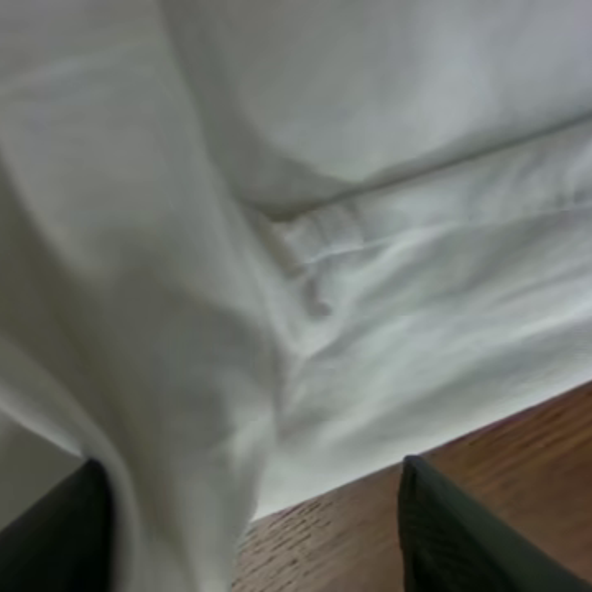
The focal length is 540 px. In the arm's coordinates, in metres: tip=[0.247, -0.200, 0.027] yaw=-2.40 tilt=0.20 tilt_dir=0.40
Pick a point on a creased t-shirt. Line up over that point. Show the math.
Creased t-shirt: at (212, 244)
Where the gripper would land: (282, 393)
Gap right in the picture: about -0.016 m
Gap up in the picture: about 0.035 m
Picture right, in the arm's axes = (cos(yaw), sin(yaw)) = (cos(-2.40), sin(-2.40)) = (-0.737, -0.675)
Picture up, in the arm's axes = (-sin(yaw), cos(yaw)) = (0.675, -0.737)
Move = gap right * picture right + gap up * picture up = -0.016 * (-0.737, -0.675) + 0.035 * (0.675, -0.737) = (0.035, -0.015) m
Target = tip + move = (0.247, -0.200) + (0.035, -0.015) = (0.282, -0.215) m
Distance to move = sqrt(0.035^2 + (-0.015)^2) = 0.038 m
Lined up before moving (within 0.02 m)? 0.038 >= 0.02, so no
